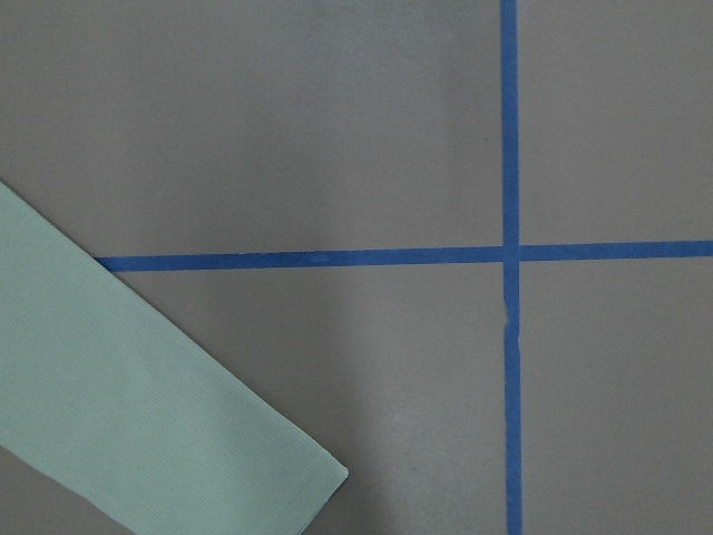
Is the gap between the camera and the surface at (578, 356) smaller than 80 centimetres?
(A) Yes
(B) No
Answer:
A
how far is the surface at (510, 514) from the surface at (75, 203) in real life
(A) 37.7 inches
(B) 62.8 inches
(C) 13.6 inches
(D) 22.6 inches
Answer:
C
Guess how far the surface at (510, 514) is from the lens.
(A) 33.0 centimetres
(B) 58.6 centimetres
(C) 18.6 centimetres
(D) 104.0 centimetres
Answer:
A
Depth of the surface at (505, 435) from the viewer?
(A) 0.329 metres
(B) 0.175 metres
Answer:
A
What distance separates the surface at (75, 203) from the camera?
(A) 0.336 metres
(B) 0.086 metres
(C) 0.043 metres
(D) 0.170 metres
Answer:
A
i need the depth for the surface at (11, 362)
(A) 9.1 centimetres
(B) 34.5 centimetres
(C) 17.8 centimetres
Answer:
B
